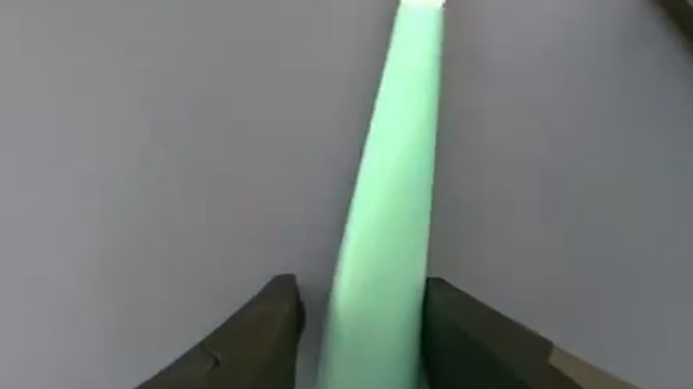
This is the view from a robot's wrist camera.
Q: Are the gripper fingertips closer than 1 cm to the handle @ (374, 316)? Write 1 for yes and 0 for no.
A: 0
